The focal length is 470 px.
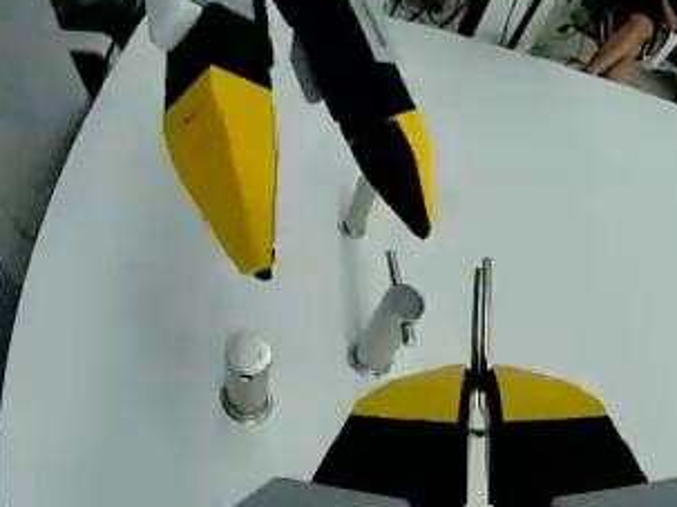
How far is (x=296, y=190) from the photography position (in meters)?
0.328

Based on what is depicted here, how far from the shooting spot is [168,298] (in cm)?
25.5

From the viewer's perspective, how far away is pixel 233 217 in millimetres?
128

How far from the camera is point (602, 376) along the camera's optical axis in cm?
28.5

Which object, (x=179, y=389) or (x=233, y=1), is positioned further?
(x=179, y=389)

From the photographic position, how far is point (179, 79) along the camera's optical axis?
12.1cm

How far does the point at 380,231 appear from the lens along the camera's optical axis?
32.4 cm

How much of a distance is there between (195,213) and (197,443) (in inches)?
5.63

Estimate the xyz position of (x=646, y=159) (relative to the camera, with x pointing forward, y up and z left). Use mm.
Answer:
(498, 108, -385)

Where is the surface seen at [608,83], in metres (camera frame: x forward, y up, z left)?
(0.618, 0.259, -0.418)

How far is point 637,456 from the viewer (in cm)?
24.7

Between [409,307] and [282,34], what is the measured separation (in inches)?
13.90

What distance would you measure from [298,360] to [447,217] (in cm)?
16.5

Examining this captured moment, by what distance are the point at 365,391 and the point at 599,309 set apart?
7.82 inches

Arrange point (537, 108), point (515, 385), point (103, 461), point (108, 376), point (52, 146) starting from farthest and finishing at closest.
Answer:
1. point (537, 108)
2. point (52, 146)
3. point (108, 376)
4. point (103, 461)
5. point (515, 385)

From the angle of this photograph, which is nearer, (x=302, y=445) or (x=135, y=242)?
(x=302, y=445)

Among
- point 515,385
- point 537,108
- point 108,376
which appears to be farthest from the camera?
point 537,108

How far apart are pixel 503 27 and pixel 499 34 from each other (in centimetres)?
3.8

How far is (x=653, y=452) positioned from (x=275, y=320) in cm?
25.8

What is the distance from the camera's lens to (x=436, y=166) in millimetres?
382

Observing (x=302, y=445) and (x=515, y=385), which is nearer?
(x=515, y=385)

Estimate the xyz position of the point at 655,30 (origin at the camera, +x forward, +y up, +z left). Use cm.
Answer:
(170.5, 104.2, -149.1)

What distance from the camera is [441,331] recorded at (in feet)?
0.936
